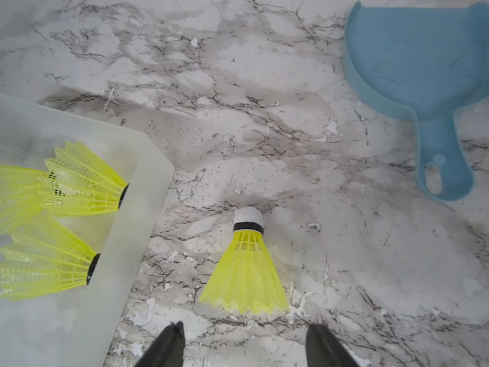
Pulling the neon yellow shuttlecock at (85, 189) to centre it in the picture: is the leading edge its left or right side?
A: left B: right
B
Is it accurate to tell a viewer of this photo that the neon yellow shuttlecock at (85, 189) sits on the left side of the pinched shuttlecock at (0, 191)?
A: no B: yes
A
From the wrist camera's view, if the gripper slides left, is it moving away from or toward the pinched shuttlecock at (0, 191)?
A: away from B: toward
B
